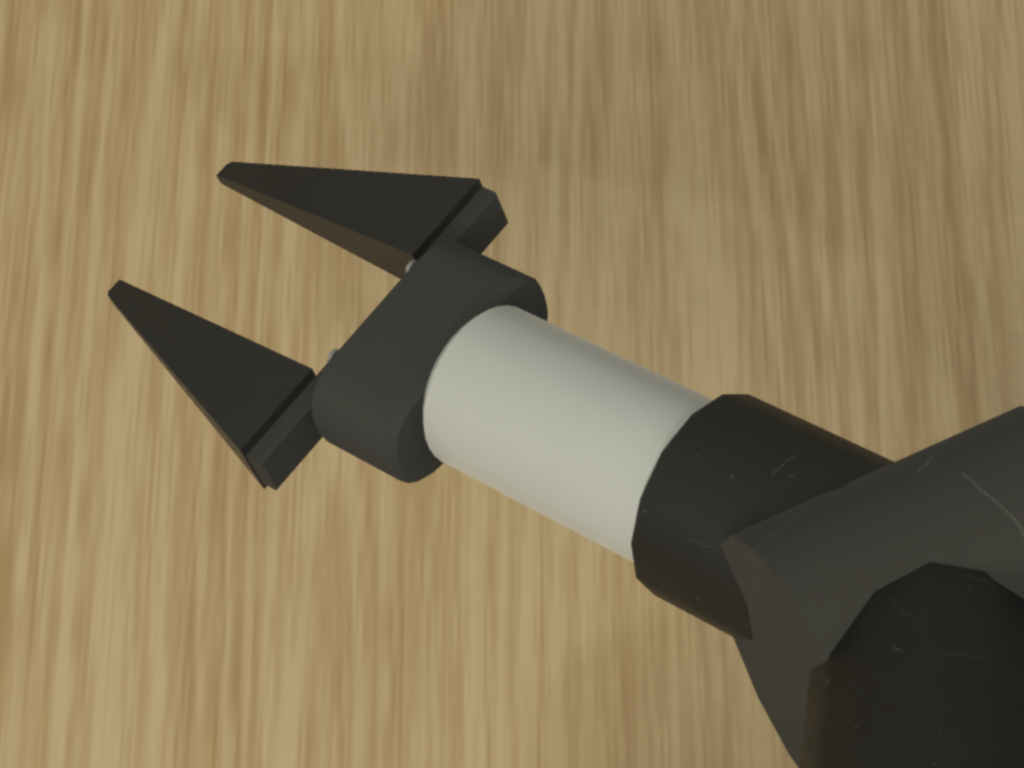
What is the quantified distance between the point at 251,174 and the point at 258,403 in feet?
0.301

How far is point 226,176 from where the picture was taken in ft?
2.454

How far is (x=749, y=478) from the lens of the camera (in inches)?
23.64

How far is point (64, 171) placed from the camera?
90.1 centimetres

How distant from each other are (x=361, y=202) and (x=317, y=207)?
14mm

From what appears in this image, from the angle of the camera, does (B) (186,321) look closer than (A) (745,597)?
No

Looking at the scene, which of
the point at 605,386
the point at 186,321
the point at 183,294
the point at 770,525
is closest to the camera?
the point at 770,525

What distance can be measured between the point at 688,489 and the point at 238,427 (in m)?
0.137

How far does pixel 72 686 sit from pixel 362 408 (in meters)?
0.204

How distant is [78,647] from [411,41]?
25.8cm

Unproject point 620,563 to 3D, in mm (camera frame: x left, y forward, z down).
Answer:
(-36, 837, 59)

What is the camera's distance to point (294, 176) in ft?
2.418

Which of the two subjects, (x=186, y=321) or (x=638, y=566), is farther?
(x=186, y=321)

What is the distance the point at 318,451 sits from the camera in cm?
85.4

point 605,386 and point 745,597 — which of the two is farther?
point 605,386

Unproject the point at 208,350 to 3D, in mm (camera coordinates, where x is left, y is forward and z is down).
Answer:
(84, 703, -9)

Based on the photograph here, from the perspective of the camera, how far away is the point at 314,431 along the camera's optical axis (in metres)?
0.685

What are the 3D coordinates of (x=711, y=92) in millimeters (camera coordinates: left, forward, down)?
(-72, 918, -106)

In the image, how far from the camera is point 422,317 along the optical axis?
0.676 metres

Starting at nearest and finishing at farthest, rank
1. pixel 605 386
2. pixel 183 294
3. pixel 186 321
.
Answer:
pixel 605 386, pixel 186 321, pixel 183 294

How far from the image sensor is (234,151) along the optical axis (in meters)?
0.905

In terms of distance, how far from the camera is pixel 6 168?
2.957ft

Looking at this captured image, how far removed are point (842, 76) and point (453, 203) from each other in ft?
0.863
